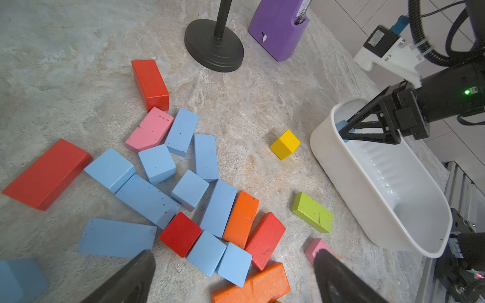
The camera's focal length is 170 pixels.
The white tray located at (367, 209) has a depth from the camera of 9.9 inches.
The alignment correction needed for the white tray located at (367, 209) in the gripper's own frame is 7.7 inches right and 3.5 inches down.
